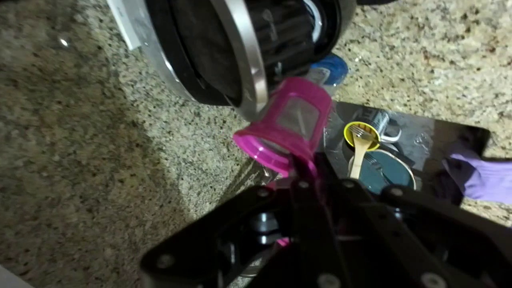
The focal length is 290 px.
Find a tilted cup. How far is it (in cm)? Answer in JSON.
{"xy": [276, 127], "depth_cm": 15.6}
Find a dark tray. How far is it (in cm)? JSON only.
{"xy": [459, 138], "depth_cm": 59.9}
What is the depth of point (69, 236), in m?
0.48
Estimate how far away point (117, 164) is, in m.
0.51
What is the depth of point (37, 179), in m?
0.42
